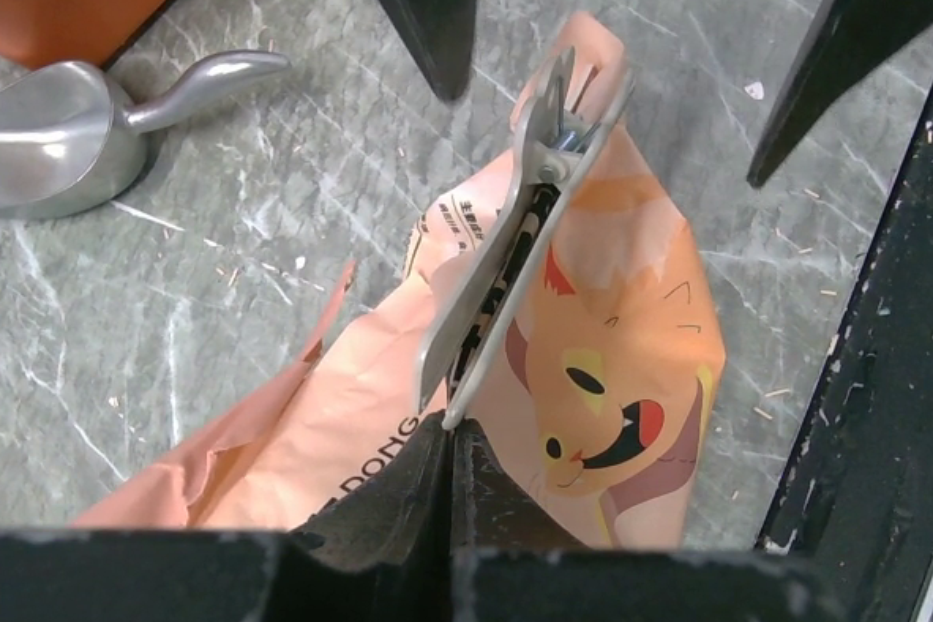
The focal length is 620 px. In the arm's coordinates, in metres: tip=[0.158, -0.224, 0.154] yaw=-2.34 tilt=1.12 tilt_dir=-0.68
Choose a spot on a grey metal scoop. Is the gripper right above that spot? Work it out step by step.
Grey metal scoop: pixel (62, 146)
Where the gripper would land: (522, 464)
Error right in the picture ≈ -0.276 m
Error up in the picture ≈ 0.186 m
Picture right, in the arm's axes = (cos(yaw), sin(yaw)) = (cos(-2.34), sin(-2.34)) = (-0.696, -0.718)
Picture up, in the arm's axes = (-sin(yaw), cos(yaw)) = (0.718, -0.696)
Move = error right · picture right + error up · picture up = -0.276 · (-0.696, -0.718) + 0.186 · (0.718, -0.696) = (0.326, 0.069) m
Goal = tip + move = (0.158, -0.224) + (0.326, 0.069) = (0.484, -0.155) m
Length of the move = √(0.326² + 0.069²) = 0.333 m
Lined up (within 0.02 m)? 0.333 ≥ 0.02, so no
